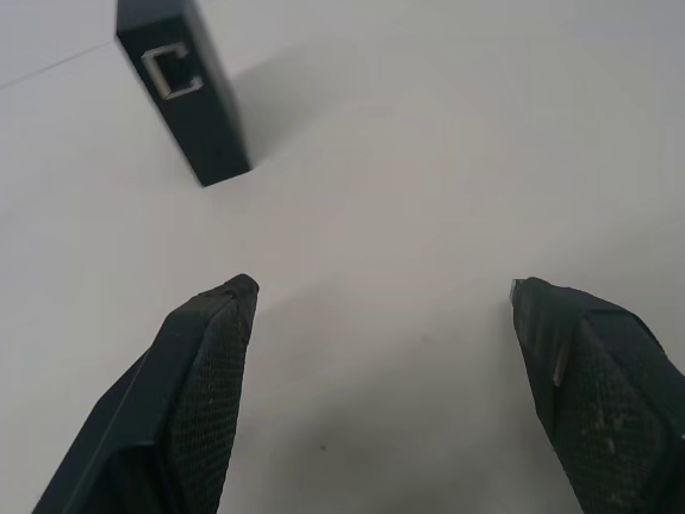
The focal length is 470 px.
What distance is point x=415, y=330 from the camera at, in cm? 11.2 cm
what is distance of point x=363, y=292 to the camera
Use cm. 11.7 cm
Is point x=360, y=432 further back in the scene than point x=290, y=130? no
How far away does point x=213, y=165 sit from the point where this was shot, in cm? 15.8 cm
Tell me which of point x=192, y=196 and point x=596, y=383 is more distant from the lens. point x=192, y=196
How much is the distance from point x=192, y=196 to point x=290, y=130, in cm? 4.1 cm
